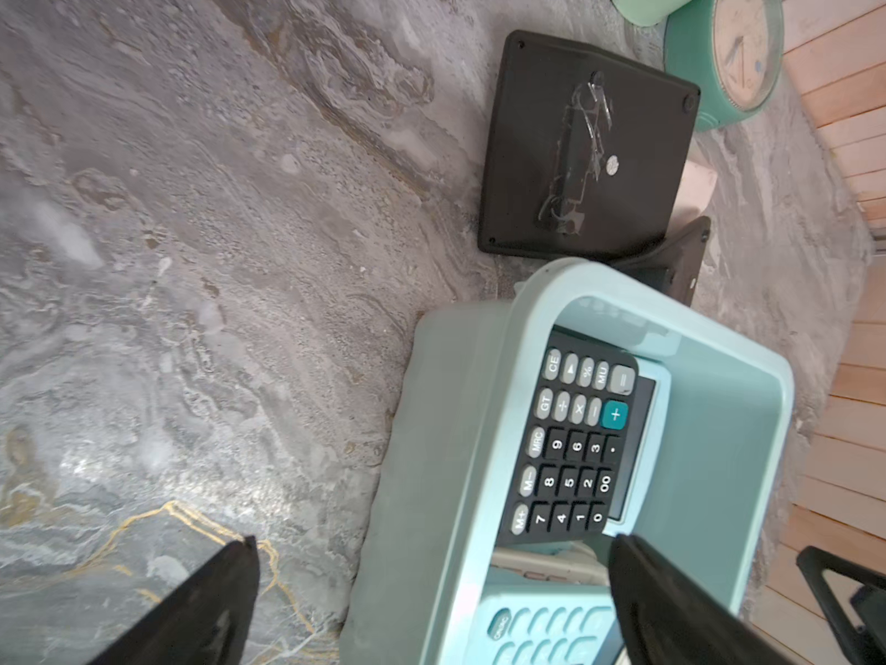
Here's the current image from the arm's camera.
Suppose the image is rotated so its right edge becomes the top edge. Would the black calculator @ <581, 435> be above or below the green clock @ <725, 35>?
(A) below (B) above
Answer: (A) below
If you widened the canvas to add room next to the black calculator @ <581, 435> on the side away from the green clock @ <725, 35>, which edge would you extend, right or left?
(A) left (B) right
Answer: (A) left
